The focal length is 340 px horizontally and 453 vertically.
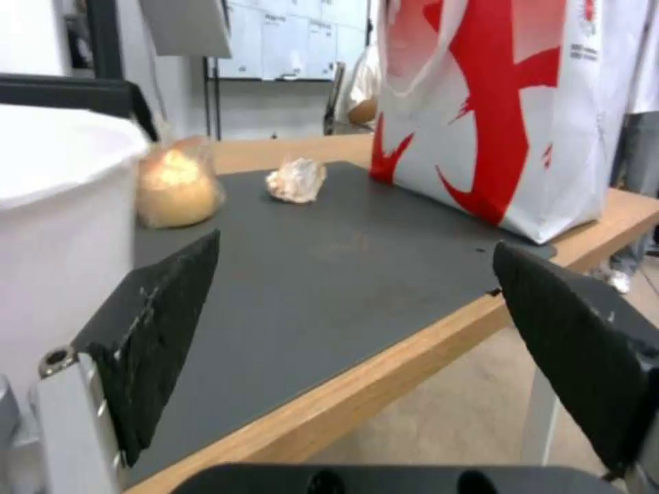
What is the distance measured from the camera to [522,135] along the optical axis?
13.93 inches

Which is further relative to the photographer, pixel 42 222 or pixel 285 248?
pixel 285 248

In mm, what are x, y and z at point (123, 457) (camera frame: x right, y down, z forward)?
(-45, 34, 73)

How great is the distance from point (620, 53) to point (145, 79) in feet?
9.078

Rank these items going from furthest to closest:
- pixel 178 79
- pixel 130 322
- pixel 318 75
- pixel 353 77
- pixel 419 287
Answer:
1. pixel 318 75
2. pixel 178 79
3. pixel 353 77
4. pixel 419 287
5. pixel 130 322

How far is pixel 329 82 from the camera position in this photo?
3.433m

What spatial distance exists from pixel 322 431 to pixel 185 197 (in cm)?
23.6

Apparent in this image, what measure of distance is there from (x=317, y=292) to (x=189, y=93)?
111.43 inches

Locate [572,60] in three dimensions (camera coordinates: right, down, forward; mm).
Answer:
(252, -147, 343)

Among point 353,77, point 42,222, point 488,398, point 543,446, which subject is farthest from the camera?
point 353,77

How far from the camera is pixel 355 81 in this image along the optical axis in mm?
2143

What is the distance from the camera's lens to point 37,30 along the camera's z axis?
56.1 centimetres

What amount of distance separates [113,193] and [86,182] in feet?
0.106

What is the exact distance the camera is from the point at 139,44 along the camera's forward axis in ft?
7.726

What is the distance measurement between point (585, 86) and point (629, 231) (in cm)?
20.4

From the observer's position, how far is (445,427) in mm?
1246

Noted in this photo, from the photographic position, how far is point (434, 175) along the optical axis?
443mm

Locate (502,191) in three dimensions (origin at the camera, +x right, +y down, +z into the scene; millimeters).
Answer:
(199, -50, 380)

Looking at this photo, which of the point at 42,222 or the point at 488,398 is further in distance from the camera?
the point at 488,398

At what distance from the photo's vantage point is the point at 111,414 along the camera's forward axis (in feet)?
0.229

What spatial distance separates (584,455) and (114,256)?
1.530m

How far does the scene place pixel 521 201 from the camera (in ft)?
1.215

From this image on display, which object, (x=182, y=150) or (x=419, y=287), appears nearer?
(x=419, y=287)
